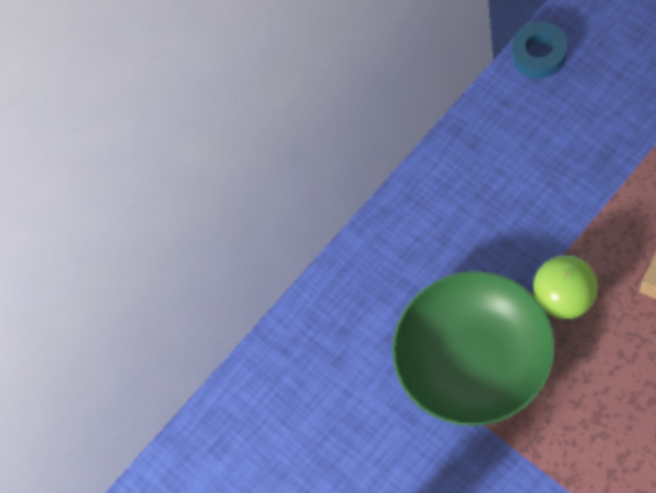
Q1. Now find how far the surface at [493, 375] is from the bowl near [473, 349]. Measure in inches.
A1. 1.4

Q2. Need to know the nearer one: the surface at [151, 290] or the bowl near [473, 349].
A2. bowl near [473, 349]

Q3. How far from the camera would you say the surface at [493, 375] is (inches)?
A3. 46.4

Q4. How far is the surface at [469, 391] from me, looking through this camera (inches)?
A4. 46.3

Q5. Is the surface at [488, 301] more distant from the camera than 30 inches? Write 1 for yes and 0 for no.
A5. 1

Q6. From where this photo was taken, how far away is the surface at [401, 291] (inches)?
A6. 48.8

